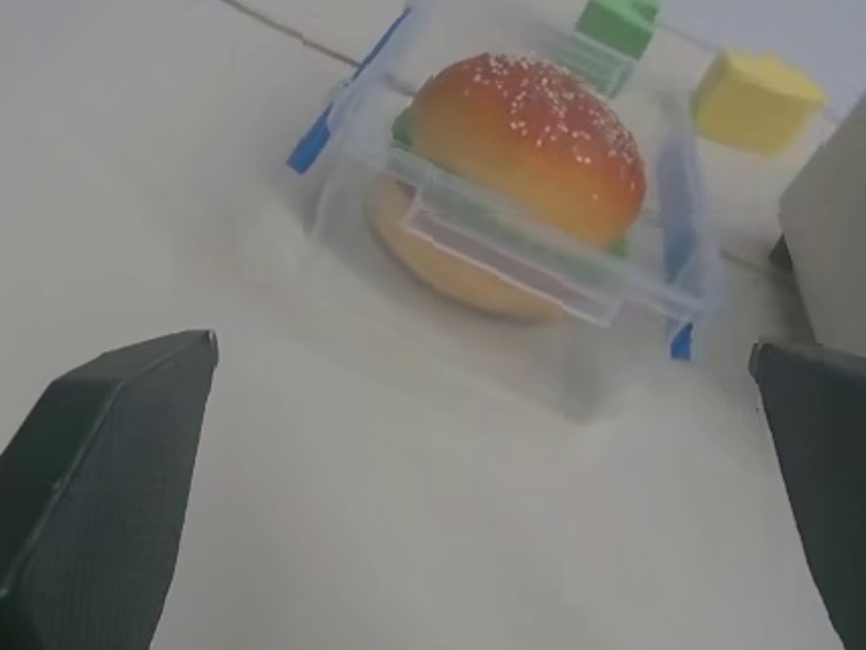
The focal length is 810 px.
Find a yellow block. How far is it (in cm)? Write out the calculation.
Position in the image: (757, 98)
Edge pixels: (701, 80), (808, 126)
Apparent span = sqrt((808 - 701)**2 + (126 - 80)**2) = 116 px
Actual span ~ 7.4 cm
Distance from the camera = focal length * actual span / apparent span = 810 * 7.4 / 116 = 51.7 cm
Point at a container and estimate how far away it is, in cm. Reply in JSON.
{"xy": [515, 212], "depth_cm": 26.3}
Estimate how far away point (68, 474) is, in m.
0.063
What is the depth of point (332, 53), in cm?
38.4
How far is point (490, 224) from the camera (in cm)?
26.1
